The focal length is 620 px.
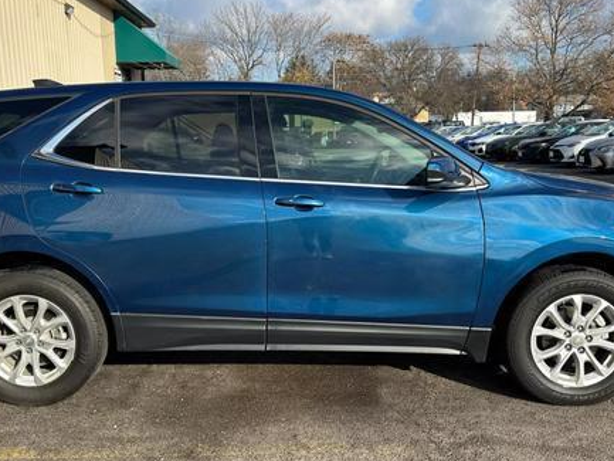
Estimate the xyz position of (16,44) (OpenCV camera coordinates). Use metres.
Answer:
(-5.75, -3.67, 12.29)

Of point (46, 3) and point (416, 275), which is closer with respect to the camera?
point (416, 275)

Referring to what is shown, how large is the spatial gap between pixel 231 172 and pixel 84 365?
1.37 meters

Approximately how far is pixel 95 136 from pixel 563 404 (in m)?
3.07

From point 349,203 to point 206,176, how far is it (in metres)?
0.81

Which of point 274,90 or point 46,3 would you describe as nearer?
point 274,90

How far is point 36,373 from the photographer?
3507 mm

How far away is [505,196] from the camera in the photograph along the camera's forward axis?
11.3ft

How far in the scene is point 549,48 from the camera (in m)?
46.6

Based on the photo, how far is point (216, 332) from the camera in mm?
3475

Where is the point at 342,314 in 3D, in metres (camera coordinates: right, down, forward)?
(0.20, 0.46, 3.44)

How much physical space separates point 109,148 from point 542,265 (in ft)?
8.25

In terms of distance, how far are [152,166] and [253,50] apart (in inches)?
1709

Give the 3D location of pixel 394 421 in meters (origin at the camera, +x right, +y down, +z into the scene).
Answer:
(0.48, 1.05, 3.41)

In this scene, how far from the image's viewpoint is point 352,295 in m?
3.42

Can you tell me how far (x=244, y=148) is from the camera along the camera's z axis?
3490 mm

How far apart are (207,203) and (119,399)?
1.32m

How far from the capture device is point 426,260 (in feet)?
11.1

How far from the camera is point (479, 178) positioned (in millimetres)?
3482

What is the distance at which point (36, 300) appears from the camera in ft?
11.3

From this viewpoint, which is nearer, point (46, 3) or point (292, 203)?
point (292, 203)
